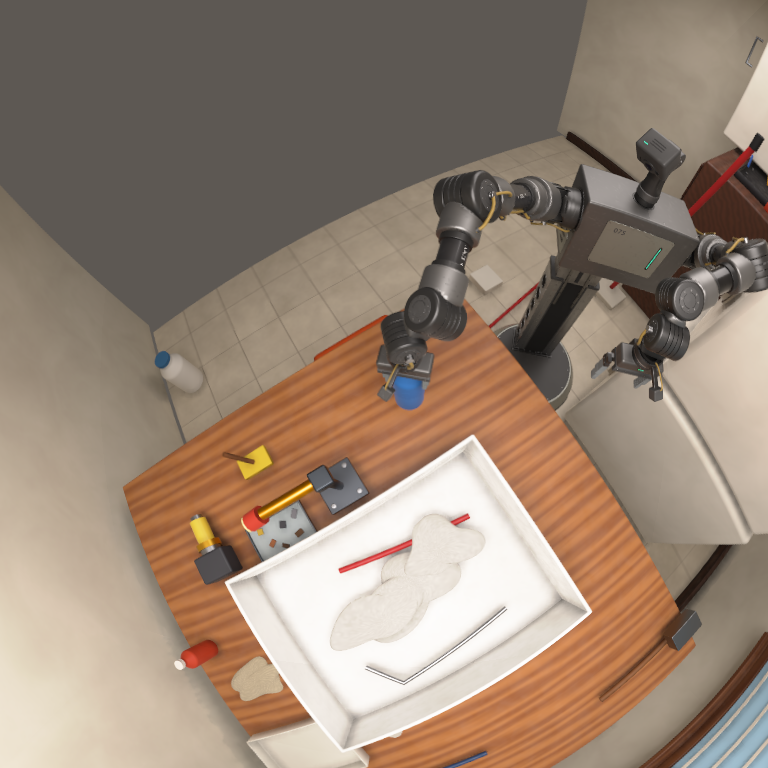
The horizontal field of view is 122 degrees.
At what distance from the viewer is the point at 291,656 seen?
0.81 meters

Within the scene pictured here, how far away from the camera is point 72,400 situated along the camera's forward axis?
1172 mm

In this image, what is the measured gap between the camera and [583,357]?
81.61 inches

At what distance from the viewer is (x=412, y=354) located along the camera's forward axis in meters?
0.61

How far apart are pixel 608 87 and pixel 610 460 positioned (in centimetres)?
330.7

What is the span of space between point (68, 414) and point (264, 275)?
1.72 meters

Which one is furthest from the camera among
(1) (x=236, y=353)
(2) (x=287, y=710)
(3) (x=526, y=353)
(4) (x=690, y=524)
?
(1) (x=236, y=353)

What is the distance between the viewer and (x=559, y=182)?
8.726 ft

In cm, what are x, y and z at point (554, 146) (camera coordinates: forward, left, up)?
(287.5, -175.9, 245.0)

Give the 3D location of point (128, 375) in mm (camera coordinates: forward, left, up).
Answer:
(1795, 1535, 51)

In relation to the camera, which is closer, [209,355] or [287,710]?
[287,710]

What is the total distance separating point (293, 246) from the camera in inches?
100.95

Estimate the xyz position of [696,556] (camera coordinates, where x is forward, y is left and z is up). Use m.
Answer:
(1.531, -2.035, -1.123)

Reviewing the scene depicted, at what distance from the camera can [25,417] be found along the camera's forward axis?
839 millimetres

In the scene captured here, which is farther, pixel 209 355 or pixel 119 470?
pixel 209 355

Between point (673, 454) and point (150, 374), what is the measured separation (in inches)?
117.74

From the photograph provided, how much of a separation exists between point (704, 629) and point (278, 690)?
2.14 meters

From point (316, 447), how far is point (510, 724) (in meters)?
1.15

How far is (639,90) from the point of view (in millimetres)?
1830

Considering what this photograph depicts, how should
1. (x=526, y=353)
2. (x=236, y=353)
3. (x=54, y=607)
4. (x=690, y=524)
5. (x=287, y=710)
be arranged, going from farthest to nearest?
(x=236, y=353) > (x=526, y=353) > (x=690, y=524) > (x=287, y=710) > (x=54, y=607)

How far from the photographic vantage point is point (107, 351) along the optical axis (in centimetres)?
165.8

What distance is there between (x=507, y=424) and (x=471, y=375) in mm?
200
